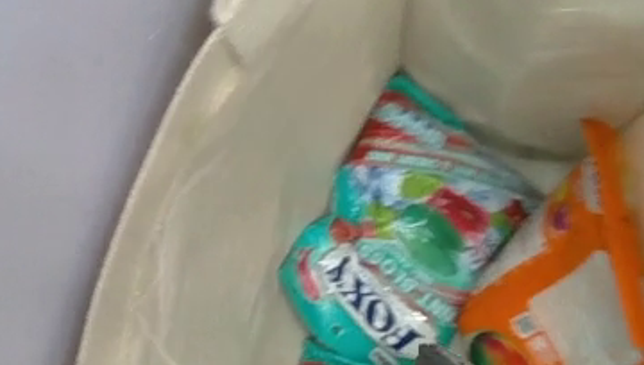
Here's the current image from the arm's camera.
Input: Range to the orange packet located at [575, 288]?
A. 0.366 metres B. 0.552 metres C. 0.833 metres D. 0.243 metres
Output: A
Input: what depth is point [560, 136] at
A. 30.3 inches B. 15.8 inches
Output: B
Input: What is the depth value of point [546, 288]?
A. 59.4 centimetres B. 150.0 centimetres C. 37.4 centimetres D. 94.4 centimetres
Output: C
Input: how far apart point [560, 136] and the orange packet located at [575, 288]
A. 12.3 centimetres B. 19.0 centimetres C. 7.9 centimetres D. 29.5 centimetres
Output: C
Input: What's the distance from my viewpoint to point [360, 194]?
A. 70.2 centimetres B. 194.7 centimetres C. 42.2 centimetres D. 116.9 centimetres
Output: C
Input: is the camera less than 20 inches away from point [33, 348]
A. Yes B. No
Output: A
